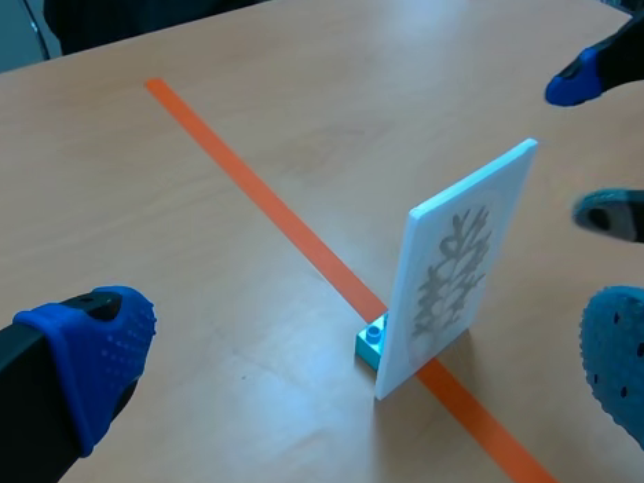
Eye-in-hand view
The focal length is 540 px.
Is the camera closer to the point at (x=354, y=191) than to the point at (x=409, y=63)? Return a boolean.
True
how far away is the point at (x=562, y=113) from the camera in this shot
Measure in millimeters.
528 millimeters.
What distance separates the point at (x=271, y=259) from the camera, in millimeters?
396 millimeters.
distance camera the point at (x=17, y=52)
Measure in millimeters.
987 millimeters.
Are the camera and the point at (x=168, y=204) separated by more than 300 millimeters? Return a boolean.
True
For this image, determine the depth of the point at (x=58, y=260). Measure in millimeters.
389 millimeters.
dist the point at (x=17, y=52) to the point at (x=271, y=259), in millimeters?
853 millimeters.
